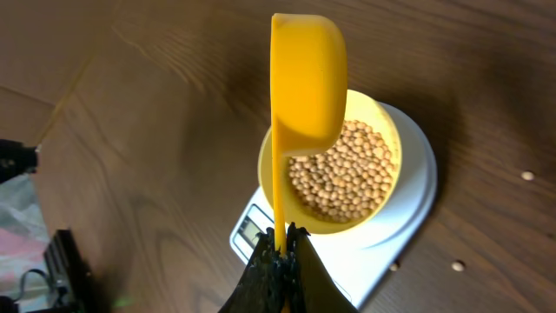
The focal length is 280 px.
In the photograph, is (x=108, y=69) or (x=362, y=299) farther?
(x=108, y=69)

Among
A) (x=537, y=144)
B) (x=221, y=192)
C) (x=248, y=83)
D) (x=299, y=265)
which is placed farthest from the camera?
(x=248, y=83)

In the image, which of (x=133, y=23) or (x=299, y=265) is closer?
(x=299, y=265)

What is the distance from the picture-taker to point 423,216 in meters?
0.228

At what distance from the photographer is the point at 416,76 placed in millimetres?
282

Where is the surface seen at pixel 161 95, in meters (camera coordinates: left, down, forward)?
(0.209, -0.110, 0.515)

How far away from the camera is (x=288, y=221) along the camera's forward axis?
22.5 cm

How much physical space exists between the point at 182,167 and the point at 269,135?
22.5 cm

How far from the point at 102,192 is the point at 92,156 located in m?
0.106

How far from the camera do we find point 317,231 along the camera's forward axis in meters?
0.213

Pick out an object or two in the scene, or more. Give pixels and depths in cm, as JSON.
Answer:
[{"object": "bowl", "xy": [333, 174], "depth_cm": 24.9}, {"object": "scoop", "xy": [306, 78], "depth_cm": 10.4}]

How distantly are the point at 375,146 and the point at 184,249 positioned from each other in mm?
289

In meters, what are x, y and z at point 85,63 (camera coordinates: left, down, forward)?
(0.509, -0.247, 0.749)

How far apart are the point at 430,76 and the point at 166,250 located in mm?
396

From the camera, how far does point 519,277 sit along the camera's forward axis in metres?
0.204

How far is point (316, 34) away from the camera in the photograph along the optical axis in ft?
0.353

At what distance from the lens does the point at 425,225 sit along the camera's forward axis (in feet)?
0.799

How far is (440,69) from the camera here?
272 mm
